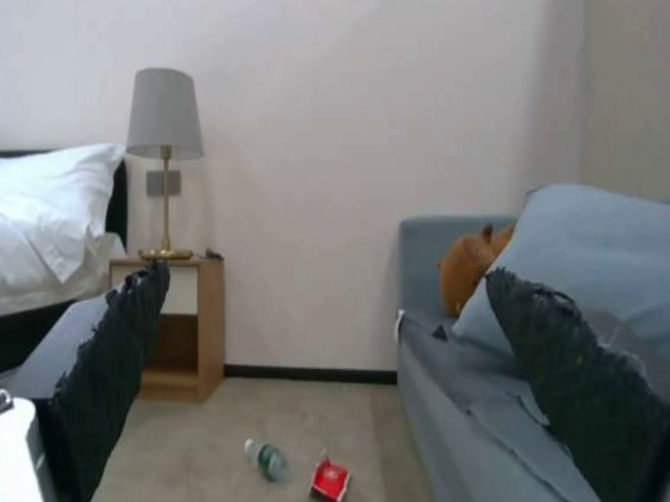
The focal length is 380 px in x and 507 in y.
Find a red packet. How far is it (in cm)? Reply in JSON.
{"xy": [331, 477], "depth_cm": 100.4}
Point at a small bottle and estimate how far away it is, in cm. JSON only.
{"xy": [269, 457], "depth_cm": 104.4}
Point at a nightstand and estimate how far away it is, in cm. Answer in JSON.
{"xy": [185, 366], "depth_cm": 168.6}
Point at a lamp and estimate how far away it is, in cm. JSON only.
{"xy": [164, 123], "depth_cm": 154.5}
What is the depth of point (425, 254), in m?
1.60
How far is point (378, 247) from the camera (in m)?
1.76
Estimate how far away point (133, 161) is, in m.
1.91
